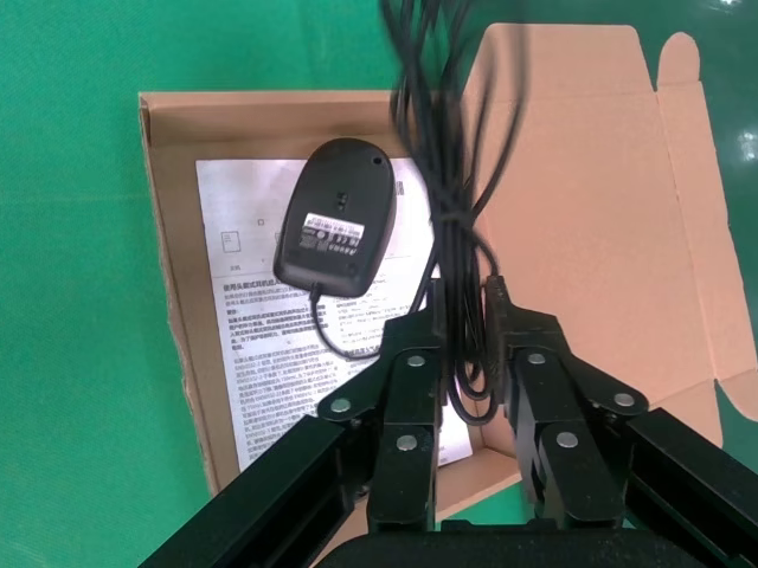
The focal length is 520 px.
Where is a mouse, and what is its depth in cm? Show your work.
Pixel: (335, 231)
Opposite edges: (319, 293), (360, 140)
Apparent size = sqrt((360 - 319)^2 + (293 - 140)^2) = 158 px
Real size ≈ 9.4 cm
Distance = focal length * real size / apparent size = 520 * 9.4 / 158 = 30.9 cm
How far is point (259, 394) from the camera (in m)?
0.297
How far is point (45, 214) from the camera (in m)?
0.253
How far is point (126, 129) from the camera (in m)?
0.275
